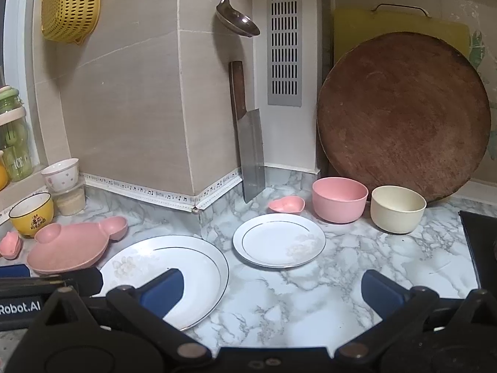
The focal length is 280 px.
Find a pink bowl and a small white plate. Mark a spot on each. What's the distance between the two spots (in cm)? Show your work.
Pink bowl: pixel (334, 203), depth ≈ 49.5 cm
Small white plate: pixel (280, 241), depth ≈ 46.9 cm
Offset in the image plane ≈ 11.9 cm
Depth offset = 49.5 - 46.9 = 2.6 cm
Straight-line distance = √(offset in the image plane² + depth offset²) = √(11.9² + 2.6²) = 12.2 cm
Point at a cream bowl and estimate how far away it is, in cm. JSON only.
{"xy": [401, 218], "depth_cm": 45.7}
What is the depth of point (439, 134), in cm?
47.3
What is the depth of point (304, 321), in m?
0.32
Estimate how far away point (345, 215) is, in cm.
50.7
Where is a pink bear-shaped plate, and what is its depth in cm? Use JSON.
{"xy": [73, 246], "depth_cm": 43.8}
